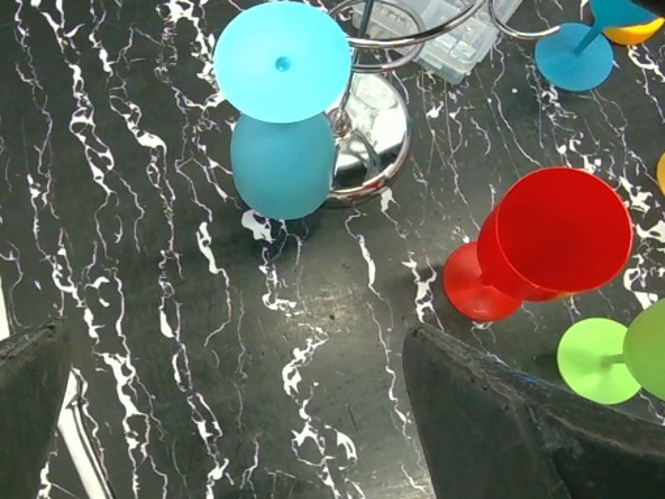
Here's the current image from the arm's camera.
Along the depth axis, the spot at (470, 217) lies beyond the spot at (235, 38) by 245 millimeters.
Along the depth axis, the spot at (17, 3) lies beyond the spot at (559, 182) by 178 millimeters.
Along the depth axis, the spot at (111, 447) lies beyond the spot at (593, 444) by 402 millimeters.
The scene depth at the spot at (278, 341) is 514 millimeters.
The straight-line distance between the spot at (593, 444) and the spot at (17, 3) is 701 millimeters.
